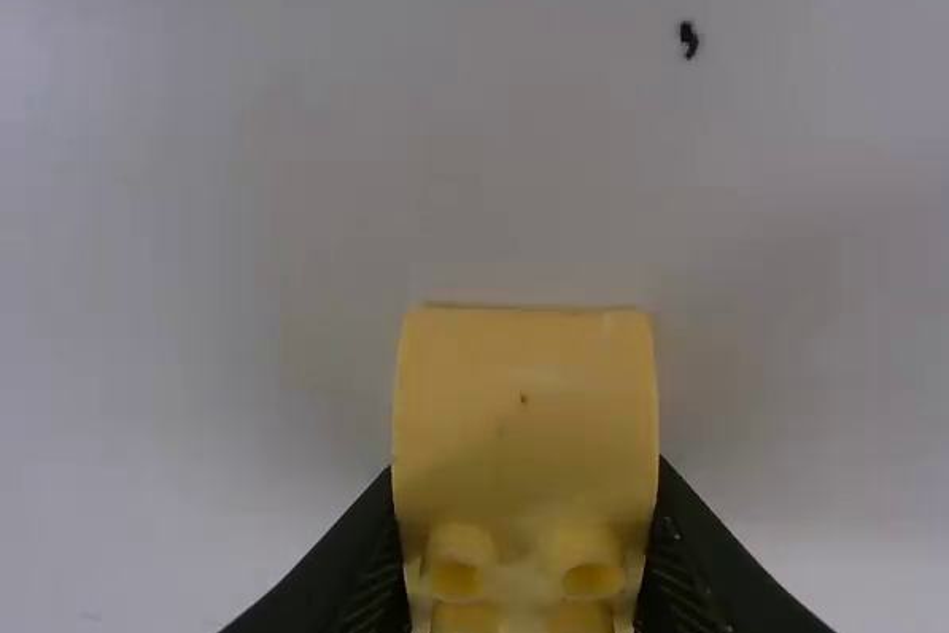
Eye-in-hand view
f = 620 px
Q: gap between jaw tips and the small yellow block seen at 525,414, in centimetres? Return JSON.
A: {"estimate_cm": 2.7}
